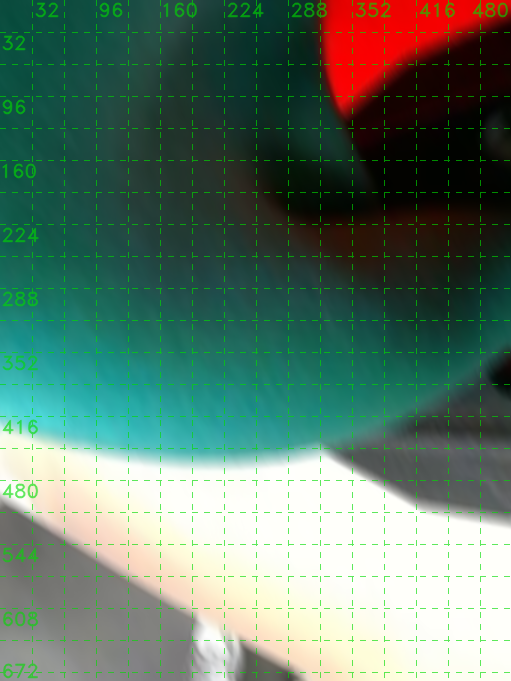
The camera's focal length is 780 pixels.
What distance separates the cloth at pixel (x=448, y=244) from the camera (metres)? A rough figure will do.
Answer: Around 0.06 m.
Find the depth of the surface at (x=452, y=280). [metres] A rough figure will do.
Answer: Around 0.06 m.
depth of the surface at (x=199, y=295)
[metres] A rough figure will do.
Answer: Around 0.05 m.
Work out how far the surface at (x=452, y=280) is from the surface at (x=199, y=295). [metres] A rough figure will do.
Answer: Around 0.02 m.
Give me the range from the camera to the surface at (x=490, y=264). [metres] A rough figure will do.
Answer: Around 0.06 m.
